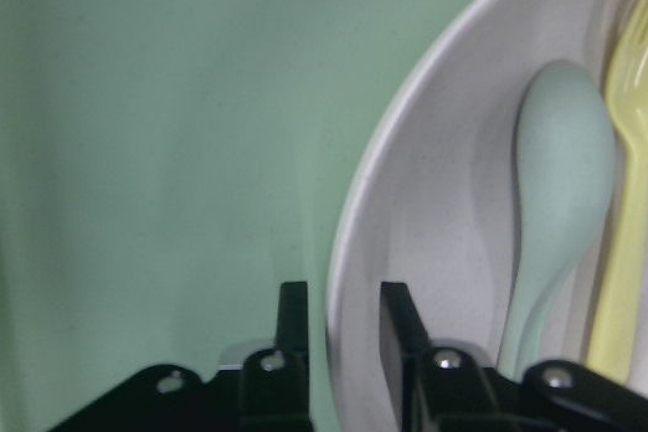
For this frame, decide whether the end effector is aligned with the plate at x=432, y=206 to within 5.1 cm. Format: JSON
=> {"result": true}
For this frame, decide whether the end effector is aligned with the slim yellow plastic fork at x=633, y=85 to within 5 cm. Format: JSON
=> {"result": false}
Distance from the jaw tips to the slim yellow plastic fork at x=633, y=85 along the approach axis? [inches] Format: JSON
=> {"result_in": 1.6}
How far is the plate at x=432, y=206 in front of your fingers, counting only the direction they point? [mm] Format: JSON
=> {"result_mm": 14}
